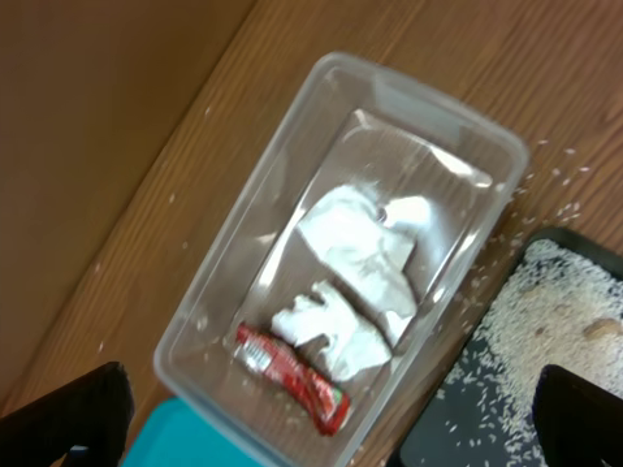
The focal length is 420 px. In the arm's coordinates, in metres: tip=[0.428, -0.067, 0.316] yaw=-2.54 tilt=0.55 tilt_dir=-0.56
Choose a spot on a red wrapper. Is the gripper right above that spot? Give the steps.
Red wrapper: at (265, 355)
Where the gripper would land: (408, 294)
Error right in the image ≈ -0.143 m
Error up in the image ≈ -0.067 m
Image right, in the arm's axes = (cos(yaw), sin(yaw)) = (cos(-2.54), sin(-2.54)) = (-0.824, -0.566)
Image up, in the arm's axes = (-sin(yaw), cos(yaw)) = (0.566, -0.824)
Move = error right × image right + error up × image up = -0.143 × (-0.824, -0.566) + (-0.067) × (0.566, -0.824) = (0.080, 0.136) m
Goal = tip + move = (0.428, -0.067) + (0.080, 0.136) = (0.508, 0.069) m
Distance to move = √(0.080² + 0.136²) = 0.158 m
Lined up (within 0.02 m)? 0.158 ≥ 0.02, so no
